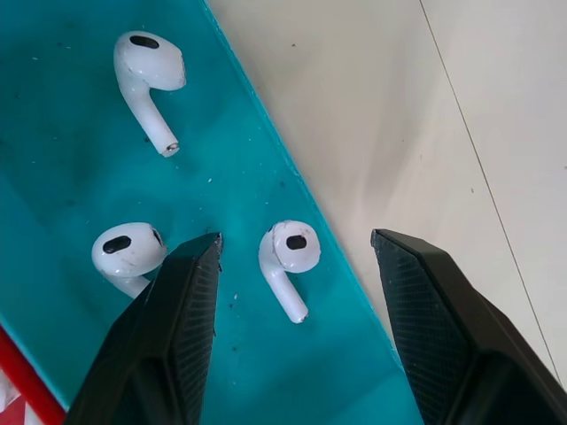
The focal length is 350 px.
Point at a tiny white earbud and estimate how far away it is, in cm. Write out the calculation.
Pixel: (128, 250)
Edges: (107, 279), (151, 226)
Size in pixels = √((151 − 107)² + (279 − 226)²) = 69 px
Real size ≈ 2.0 cm
Distance = focal length × real size / size in pixels = 350 × 2.0 / 69 = 10.1 cm
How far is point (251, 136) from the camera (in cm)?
12.8
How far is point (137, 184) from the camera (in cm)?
11.9
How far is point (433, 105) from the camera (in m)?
0.145
